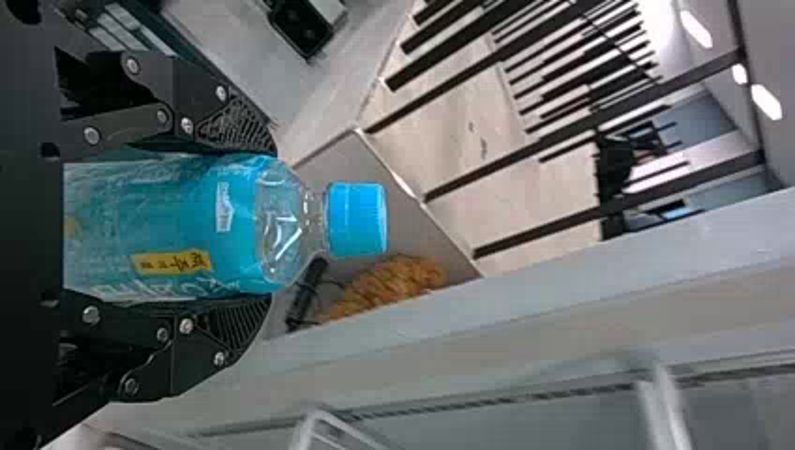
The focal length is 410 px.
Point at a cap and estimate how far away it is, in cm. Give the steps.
Pixel: (357, 218)
Opposite edges: (357, 184), (357, 255)
Apparent size = 255 - 184 = 71 px
Actual size: about 3.1 cm
Depth = focal length * actual size / apparent size = 410 * 3.1 / 71 = 17.9 cm
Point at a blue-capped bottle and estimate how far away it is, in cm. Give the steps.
Pixel: (197, 227)
Opposite edges: (222, 158), (228, 295)
Apparent size = sqrt((228 - 222)^2 + (295 - 158)^2) = 137 px
Actual size: about 5.2 cm
Depth = focal length * actual size / apparent size = 410 * 5.2 / 137 = 15.6 cm
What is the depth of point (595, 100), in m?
3.371
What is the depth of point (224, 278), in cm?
15.3
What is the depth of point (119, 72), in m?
0.112
